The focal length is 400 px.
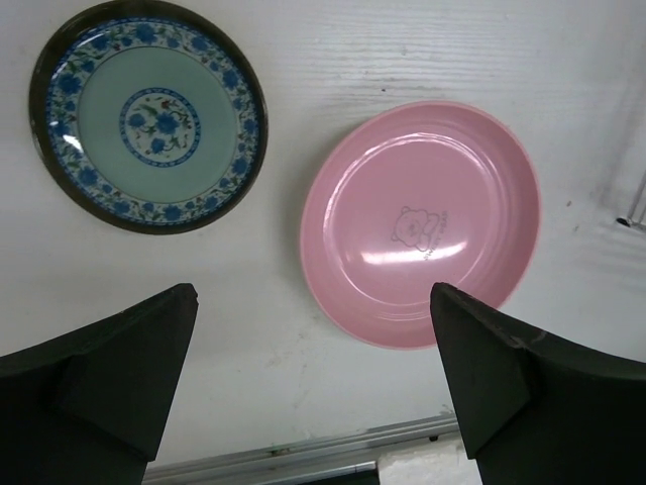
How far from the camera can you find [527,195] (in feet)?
1.05

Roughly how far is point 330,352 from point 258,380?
0.07 metres

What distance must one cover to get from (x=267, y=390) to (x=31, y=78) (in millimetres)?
289

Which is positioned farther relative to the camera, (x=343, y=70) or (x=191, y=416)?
(x=191, y=416)

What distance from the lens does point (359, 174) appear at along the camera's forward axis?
0.31 m

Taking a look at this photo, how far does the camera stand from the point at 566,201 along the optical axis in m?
0.36

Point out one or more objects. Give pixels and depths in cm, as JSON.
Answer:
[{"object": "metal rail", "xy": [304, 460], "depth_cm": 38.2}, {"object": "pink plate", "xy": [419, 222], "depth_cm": 33.1}, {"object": "teal blue-patterned plate", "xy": [148, 116], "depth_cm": 27.2}]

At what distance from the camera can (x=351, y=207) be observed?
317 millimetres

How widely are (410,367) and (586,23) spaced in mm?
330

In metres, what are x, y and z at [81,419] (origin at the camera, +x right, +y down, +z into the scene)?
(-0.050, 0.035, 0.080)

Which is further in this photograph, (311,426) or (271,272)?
(311,426)

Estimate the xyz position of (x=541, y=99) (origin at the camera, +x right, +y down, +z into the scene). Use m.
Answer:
(0.182, -0.125, 0.330)

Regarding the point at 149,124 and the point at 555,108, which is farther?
the point at 555,108

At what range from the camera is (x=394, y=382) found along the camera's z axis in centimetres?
37.6

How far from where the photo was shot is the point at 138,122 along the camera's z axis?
0.27 metres

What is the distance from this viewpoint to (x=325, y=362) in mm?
356

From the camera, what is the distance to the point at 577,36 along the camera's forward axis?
1.057 ft

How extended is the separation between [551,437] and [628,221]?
40.2 centimetres
